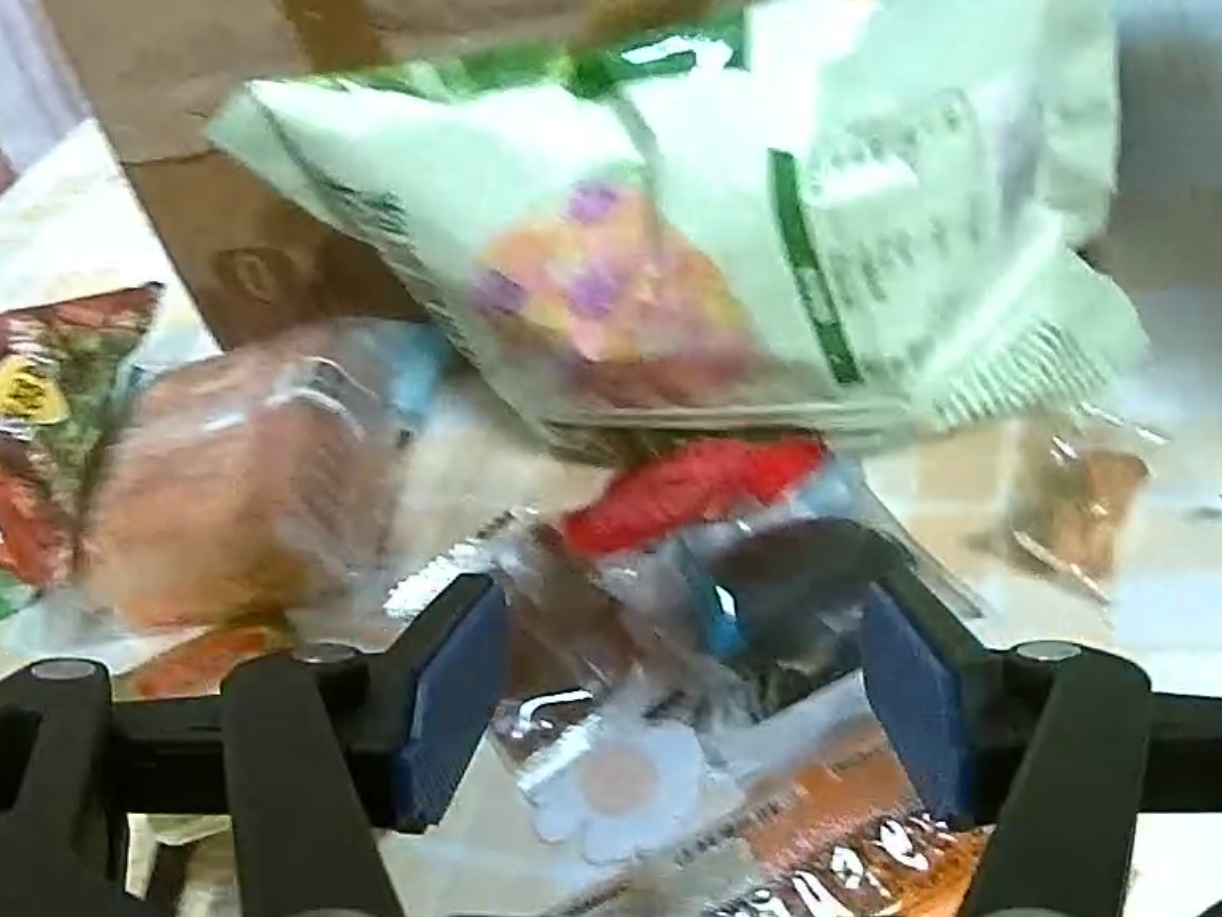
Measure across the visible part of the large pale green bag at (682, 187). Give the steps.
True size ≈ 7.8 cm
Opposite edges: (654, 32), (727, 426)
Apparent size = √((727 − 654)² + (426 − 32)²) = 401 px
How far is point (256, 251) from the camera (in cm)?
35.6
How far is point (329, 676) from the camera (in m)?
0.091
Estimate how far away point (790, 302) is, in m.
0.202
